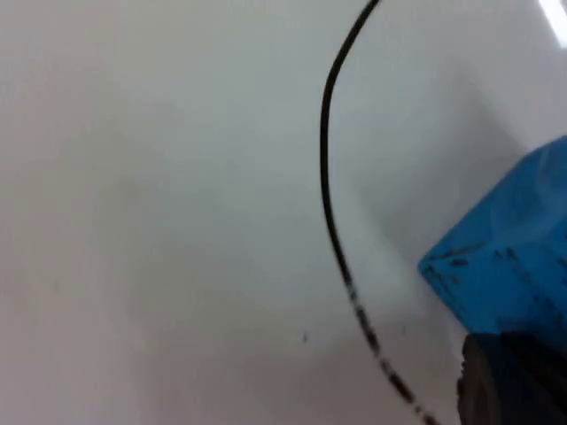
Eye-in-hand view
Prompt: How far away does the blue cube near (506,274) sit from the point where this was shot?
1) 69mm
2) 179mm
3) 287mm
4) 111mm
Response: 4

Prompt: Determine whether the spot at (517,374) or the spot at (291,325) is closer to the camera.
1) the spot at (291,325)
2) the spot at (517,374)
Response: 2

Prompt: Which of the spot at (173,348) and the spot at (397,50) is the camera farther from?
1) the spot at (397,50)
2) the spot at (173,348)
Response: 1

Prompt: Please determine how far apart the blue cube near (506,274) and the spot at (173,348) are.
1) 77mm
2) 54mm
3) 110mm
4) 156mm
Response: 1

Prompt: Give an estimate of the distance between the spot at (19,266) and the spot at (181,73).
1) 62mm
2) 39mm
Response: 1

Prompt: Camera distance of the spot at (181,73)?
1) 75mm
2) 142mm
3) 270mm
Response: 2

